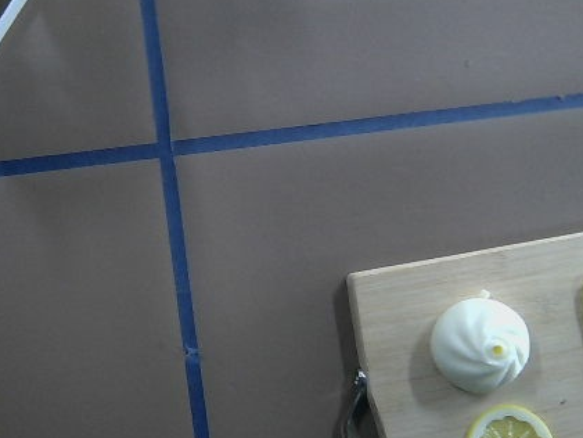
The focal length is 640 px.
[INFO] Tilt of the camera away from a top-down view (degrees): 9
